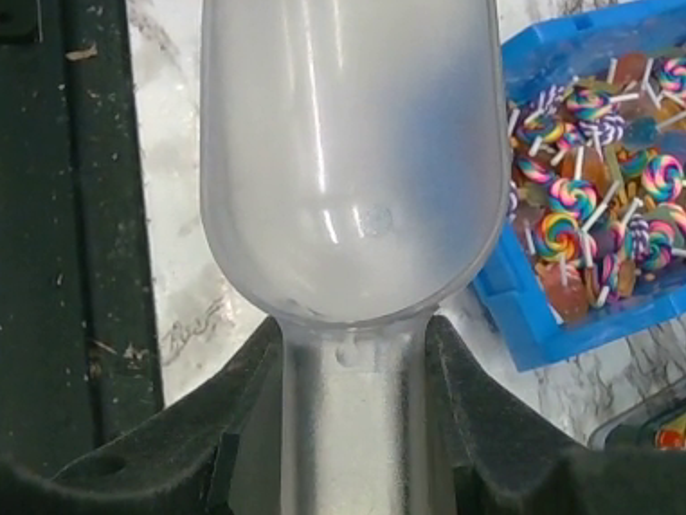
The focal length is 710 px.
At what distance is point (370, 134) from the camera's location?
129 mm

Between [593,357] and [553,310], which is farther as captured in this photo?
[593,357]

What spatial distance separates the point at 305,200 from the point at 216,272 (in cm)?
24.4

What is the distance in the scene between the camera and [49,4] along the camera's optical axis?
38.0cm

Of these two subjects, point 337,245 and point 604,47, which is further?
point 604,47

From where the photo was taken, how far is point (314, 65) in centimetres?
13.2

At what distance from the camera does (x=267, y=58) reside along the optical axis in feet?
0.441

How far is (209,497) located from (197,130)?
334 mm

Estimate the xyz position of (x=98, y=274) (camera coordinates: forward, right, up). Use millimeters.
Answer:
(353, -119, -8)

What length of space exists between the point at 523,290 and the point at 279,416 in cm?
26.2

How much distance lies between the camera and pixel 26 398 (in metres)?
0.326

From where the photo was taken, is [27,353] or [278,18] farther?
[27,353]

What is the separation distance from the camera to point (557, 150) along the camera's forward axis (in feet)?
1.276

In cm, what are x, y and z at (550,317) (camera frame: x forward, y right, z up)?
(35.0, 10.4, -3.0)

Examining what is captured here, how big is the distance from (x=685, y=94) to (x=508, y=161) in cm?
33.8

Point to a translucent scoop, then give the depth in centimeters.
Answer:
(352, 108), 13.0 centimeters

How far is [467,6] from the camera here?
0.133 metres

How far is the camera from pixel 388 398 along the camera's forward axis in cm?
12.5
